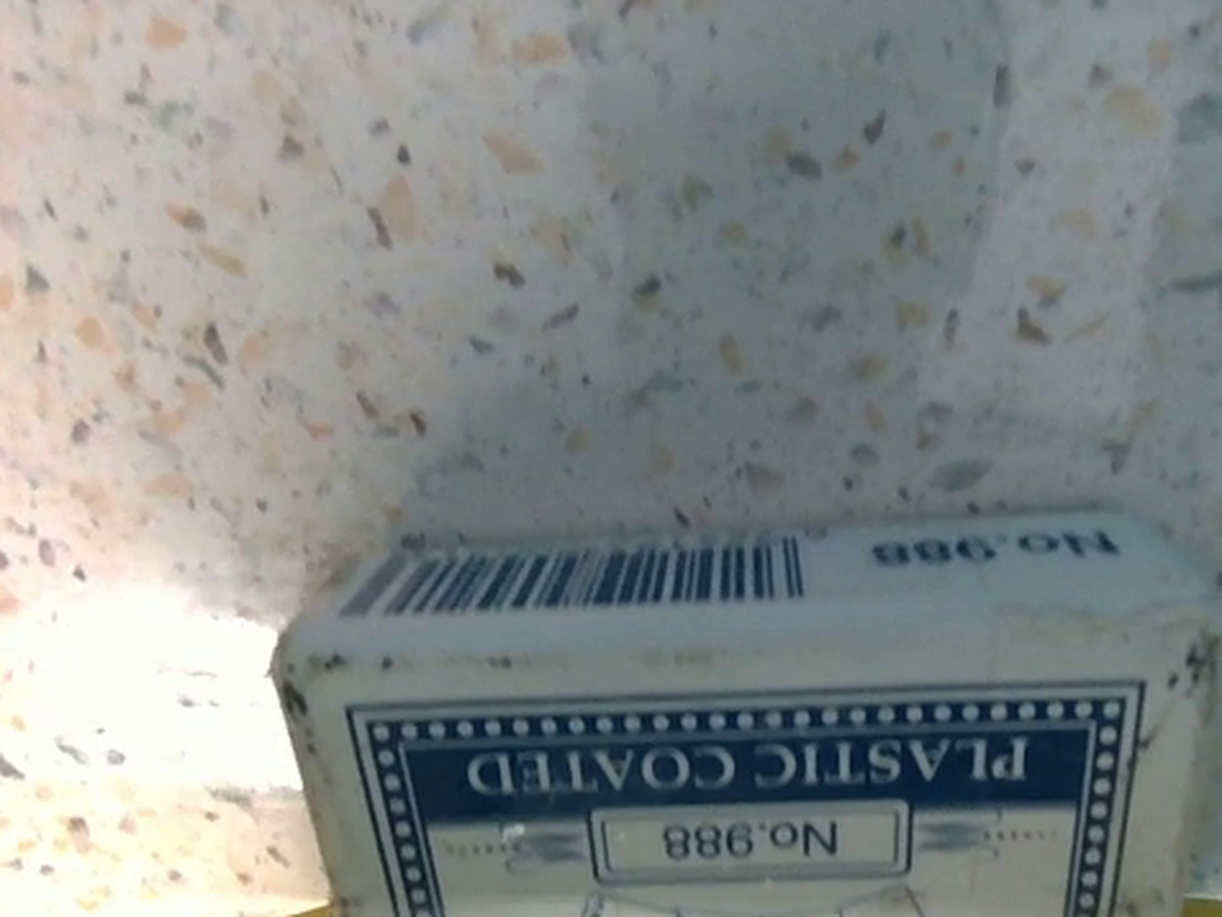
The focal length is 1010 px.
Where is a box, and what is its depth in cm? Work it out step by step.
Location: (753, 854)
Endpoints: (335, 890), (1191, 840)
Apparent size = √((1191 - 335)² + (890 - 840)²) = 857 px
Real size ≈ 6.2 cm
Depth = focal length · real size / apparent size = 1010 · 6.2 / 857 = 7.3 cm
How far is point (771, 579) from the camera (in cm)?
7.2
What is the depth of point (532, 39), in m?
0.07
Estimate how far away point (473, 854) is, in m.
0.07
